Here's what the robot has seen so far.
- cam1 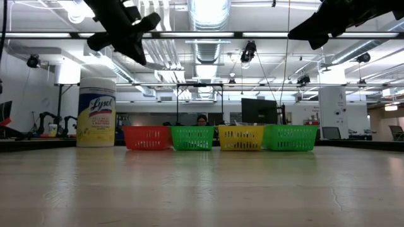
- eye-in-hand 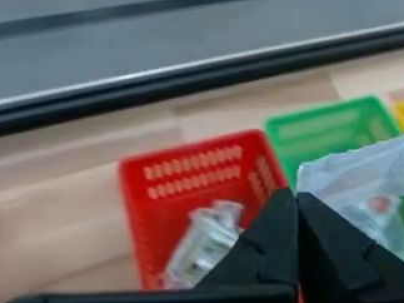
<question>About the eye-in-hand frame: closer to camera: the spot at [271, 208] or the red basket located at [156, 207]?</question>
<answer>the spot at [271, 208]</answer>
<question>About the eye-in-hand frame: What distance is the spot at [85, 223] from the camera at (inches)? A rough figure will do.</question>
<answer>13in</answer>
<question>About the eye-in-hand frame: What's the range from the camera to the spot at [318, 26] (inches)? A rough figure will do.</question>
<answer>71in</answer>
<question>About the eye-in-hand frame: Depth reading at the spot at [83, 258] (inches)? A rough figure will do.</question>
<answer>13in</answer>
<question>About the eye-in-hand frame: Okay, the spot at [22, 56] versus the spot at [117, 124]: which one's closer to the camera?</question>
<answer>the spot at [117, 124]</answer>
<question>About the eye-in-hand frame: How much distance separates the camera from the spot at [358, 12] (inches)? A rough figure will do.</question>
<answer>73in</answer>
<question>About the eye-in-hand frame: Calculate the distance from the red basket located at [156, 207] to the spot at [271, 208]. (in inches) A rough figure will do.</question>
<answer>10in</answer>
